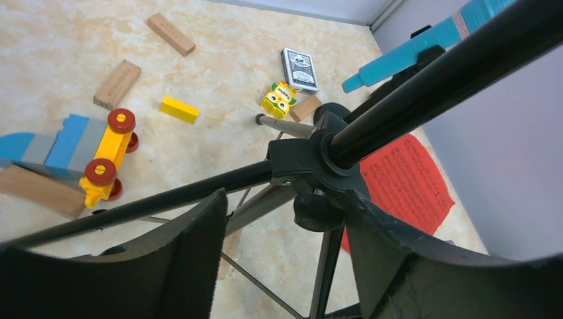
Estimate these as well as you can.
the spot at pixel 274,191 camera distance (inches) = 7.8
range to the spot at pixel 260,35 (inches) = 22.6
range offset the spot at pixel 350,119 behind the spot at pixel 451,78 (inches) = 17.1
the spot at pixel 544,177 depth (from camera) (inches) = 23.8
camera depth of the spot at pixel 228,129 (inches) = 17.6
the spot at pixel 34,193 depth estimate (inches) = 11.0
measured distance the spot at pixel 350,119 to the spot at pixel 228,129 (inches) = 9.0
